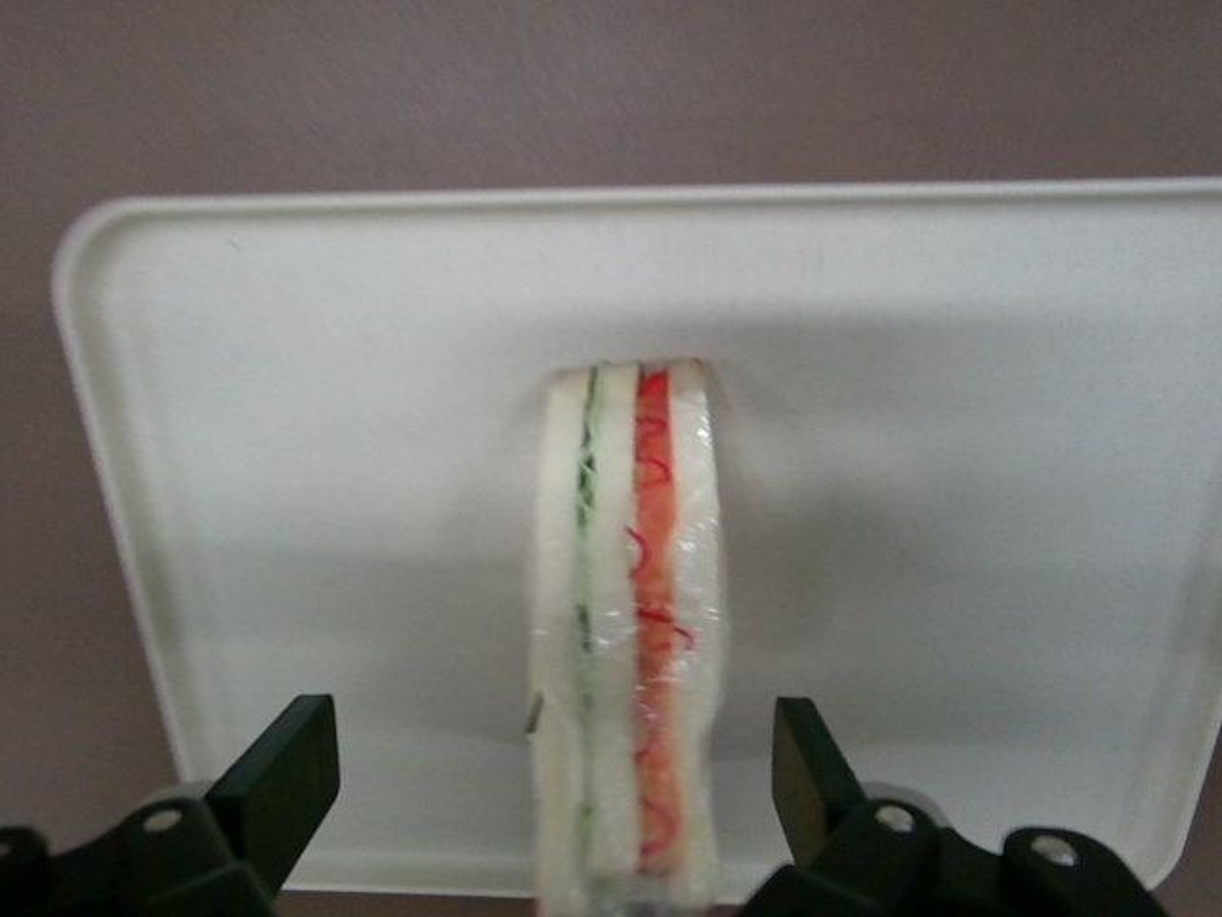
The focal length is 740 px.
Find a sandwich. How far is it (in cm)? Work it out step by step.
Location: (629, 633)
Opposite edges: (530, 642), (727, 638)
Apparent size = √((727 − 530)² + (642 − 638)²) = 197 px
Actual size ≈ 4.9 cm
Depth = focal length × actual size / apparent size = 740 × 4.9 / 197 = 18.4 cm
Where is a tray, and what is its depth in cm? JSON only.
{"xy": [289, 480], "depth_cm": 25.3}
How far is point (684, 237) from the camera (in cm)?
22.0
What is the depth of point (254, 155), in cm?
22.0
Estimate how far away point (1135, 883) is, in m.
0.090
